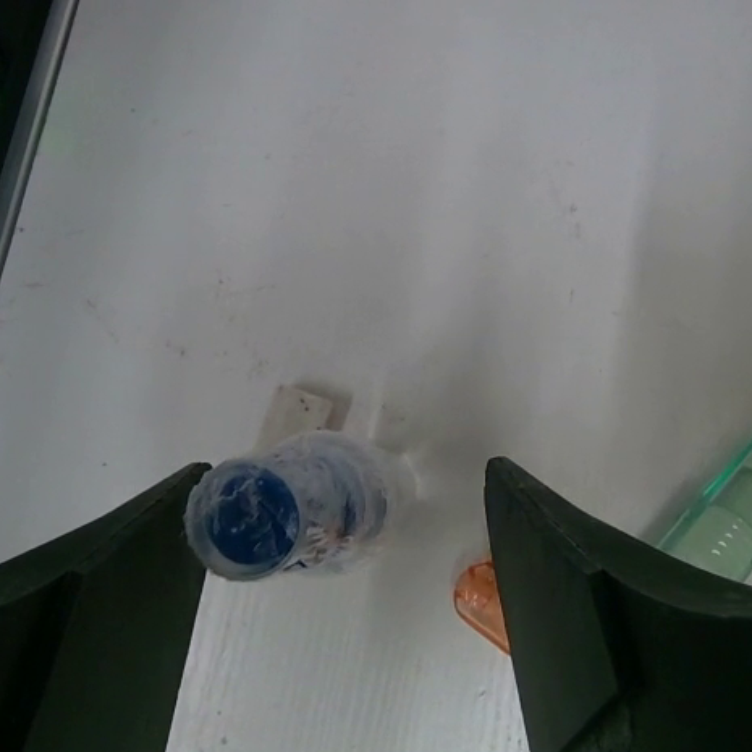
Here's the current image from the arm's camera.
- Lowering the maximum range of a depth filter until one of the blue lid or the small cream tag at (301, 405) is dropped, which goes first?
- The small cream tag.
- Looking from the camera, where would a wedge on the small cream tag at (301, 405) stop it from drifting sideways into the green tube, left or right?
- Right.
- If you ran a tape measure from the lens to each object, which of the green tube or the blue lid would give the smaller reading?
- The blue lid.
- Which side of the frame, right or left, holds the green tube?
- Right.
